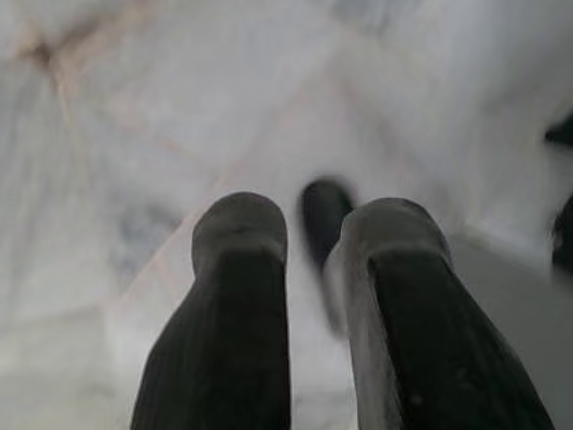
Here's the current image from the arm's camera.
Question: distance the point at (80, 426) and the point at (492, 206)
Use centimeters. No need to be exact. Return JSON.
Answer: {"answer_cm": 57}

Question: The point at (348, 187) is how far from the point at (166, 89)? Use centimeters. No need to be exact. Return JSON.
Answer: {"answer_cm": 24}

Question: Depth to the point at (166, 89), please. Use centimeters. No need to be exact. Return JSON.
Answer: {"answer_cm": 64}

